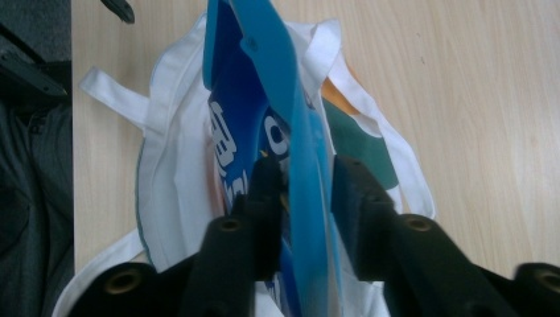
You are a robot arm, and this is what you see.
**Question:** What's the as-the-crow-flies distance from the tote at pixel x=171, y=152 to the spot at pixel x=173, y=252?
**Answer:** 9.1 centimeters

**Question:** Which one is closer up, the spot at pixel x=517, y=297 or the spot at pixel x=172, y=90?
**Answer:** the spot at pixel x=517, y=297

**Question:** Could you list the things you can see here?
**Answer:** fabric bag, blue item, gripper, wooden surface, dark fabric

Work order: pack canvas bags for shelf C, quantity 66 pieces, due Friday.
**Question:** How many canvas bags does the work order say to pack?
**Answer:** 66 pieces

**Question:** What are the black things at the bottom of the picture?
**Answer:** gripper fingers

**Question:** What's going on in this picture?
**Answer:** A black gripper is positioned over a blue item sitting in a white fabric bag on a light wooden surface.

